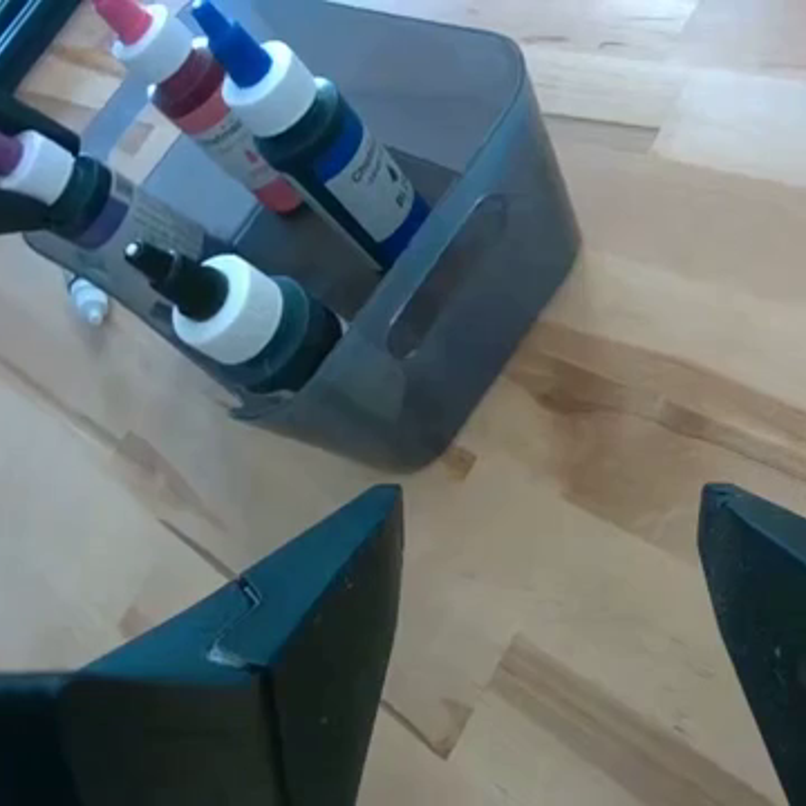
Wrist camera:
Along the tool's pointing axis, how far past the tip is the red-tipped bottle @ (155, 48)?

Approximately 201 mm.

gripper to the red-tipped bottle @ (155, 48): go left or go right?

Left.

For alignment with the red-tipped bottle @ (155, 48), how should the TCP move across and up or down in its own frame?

139 mm left and 84 mm up.

